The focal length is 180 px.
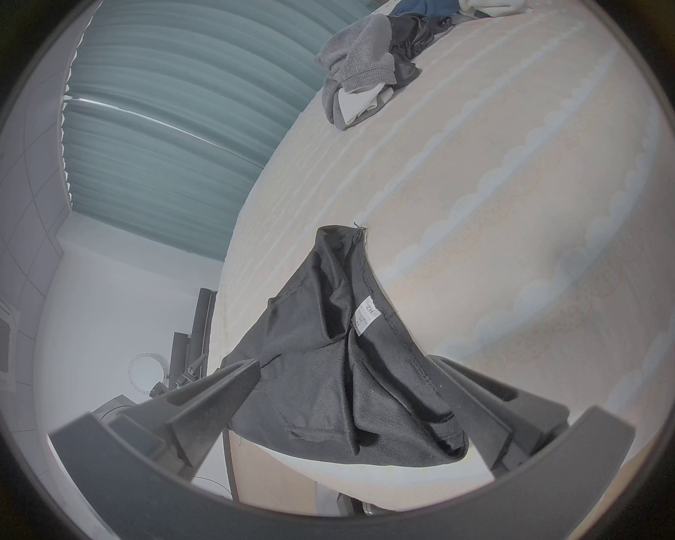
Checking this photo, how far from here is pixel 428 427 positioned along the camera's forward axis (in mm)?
77

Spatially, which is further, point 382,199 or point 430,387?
point 382,199

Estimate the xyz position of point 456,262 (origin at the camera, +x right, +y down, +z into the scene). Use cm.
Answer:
(8.0, -0.5, 10.9)

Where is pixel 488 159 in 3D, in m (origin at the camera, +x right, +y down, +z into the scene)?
(0.115, -0.084, 0.100)

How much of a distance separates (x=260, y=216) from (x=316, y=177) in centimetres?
36.6

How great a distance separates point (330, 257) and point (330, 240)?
2.2 centimetres

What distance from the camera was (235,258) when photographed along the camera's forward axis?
0.799 meters

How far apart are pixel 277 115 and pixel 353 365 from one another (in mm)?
1668

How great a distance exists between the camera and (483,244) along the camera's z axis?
0.097 m

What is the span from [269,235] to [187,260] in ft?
8.108

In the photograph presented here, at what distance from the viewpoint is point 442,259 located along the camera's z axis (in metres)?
0.117

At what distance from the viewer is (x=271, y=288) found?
0.335 metres

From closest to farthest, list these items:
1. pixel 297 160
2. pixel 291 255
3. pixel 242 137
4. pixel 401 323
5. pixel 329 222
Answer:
1. pixel 401 323
2. pixel 329 222
3. pixel 291 255
4. pixel 297 160
5. pixel 242 137

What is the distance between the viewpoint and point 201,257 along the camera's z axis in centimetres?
221.8

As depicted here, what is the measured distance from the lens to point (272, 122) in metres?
1.149

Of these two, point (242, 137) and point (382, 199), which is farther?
point (242, 137)

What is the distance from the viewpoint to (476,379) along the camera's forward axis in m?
0.057

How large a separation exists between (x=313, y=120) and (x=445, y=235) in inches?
27.10

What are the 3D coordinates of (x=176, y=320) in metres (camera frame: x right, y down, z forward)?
(-2.019, 0.624, 1.781)

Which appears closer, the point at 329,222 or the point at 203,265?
the point at 329,222

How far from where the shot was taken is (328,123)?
38.8cm

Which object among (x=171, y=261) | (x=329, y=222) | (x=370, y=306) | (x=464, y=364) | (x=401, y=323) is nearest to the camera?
(x=464, y=364)

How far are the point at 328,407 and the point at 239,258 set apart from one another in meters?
0.715
